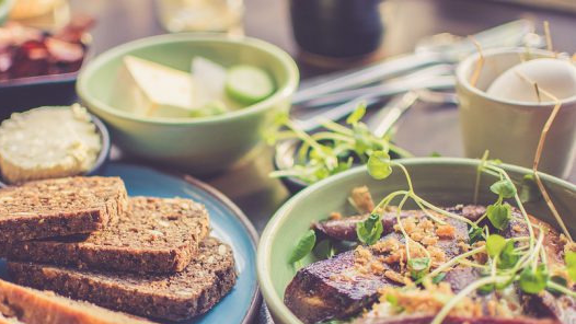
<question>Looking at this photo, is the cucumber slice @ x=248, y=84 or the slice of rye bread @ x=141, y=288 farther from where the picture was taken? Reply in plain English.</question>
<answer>Comparing how far the cucumber slice @ x=248, y=84 and the slice of rye bread @ x=141, y=288 are from the camera, the farther is the cucumber slice.</answer>
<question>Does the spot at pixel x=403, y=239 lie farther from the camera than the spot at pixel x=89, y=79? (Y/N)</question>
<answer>N.</answer>
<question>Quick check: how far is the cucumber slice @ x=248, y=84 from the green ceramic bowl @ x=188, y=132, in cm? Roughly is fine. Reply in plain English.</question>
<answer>As the crow flies, the cucumber slice @ x=248, y=84 to the green ceramic bowl @ x=188, y=132 is 8 centimeters.</answer>
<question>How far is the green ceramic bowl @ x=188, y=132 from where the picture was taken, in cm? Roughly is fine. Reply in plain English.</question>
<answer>The range from the camera to the green ceramic bowl @ x=188, y=132 is 60 centimeters.</answer>
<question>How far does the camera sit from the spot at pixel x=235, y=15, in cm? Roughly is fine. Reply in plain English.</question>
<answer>The distance between the lens and the spot at pixel x=235, y=15 is 86 centimeters.</answer>
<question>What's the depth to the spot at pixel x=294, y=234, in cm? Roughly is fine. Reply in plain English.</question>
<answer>Relative to the camera, the spot at pixel x=294, y=234 sits at a depth of 52 centimeters.</answer>
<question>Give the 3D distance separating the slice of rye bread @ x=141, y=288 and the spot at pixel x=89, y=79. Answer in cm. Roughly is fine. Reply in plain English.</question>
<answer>From the slice of rye bread @ x=141, y=288 to the spot at pixel x=89, y=79 it is 20 centimeters.</answer>
